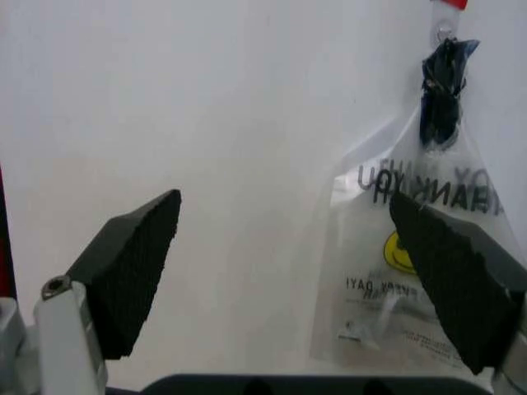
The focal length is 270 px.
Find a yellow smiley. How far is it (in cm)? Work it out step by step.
Pixel: (396, 255)
Edge pixels: (387, 239), (404, 272)
Size in pixels = √((404 − 387)² + (272 − 239)²) = 37 px
Real size ≈ 6.1 cm
Depth = focal length × real size ÷ size in pixels = 270 × 6.1 ÷ 37 = 44.5 cm
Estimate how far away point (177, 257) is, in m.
0.519
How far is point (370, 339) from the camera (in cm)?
48.1
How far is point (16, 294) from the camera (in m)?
0.564
